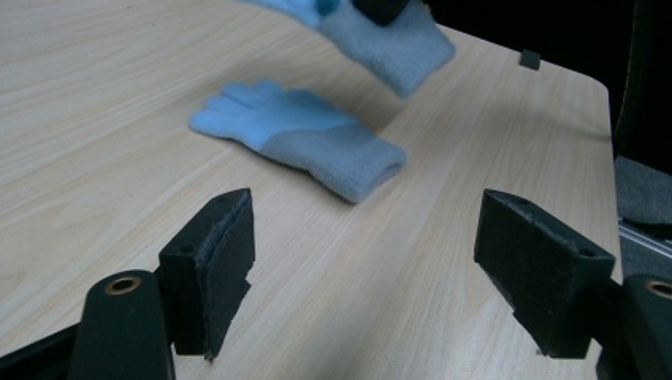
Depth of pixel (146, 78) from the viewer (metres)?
0.249 m.
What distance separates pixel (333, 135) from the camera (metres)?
0.211 m.
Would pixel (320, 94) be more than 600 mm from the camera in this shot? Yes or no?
No.
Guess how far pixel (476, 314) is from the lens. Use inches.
6.2 in.
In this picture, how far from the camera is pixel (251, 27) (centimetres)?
33.6 cm.
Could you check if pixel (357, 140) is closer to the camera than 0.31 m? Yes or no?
Yes.
